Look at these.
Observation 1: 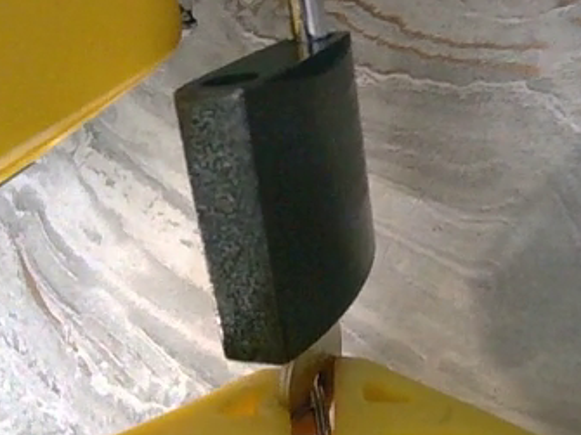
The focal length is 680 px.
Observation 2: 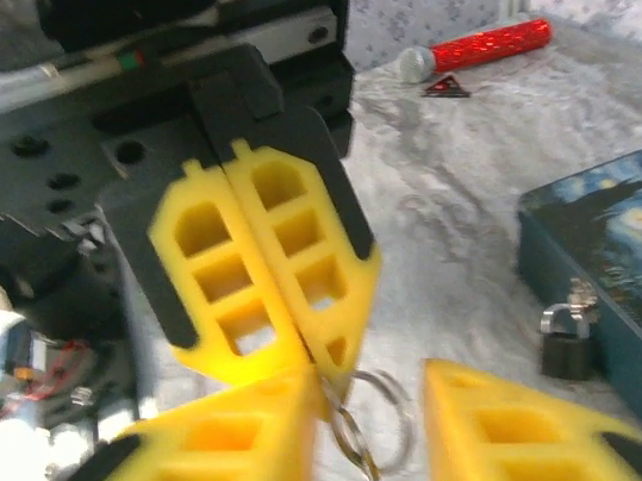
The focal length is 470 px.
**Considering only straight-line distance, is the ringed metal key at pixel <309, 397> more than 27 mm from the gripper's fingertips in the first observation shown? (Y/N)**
N

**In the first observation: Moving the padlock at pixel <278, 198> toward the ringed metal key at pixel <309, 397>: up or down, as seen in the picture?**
down

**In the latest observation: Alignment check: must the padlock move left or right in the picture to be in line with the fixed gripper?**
left

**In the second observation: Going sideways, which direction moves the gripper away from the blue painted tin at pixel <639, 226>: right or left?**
left

